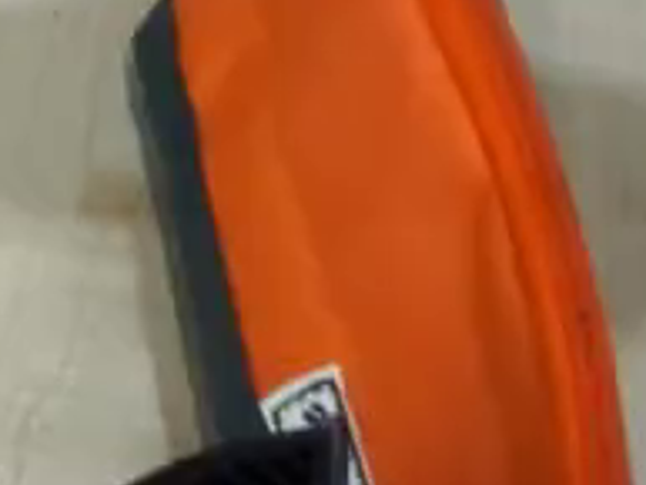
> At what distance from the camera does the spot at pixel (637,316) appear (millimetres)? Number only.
344
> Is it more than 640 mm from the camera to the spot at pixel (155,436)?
no
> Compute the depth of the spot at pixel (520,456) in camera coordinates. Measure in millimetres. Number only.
215
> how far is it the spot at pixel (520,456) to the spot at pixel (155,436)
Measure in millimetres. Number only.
106
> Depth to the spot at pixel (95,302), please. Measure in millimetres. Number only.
308
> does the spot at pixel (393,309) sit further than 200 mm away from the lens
yes
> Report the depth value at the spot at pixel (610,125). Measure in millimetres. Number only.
386
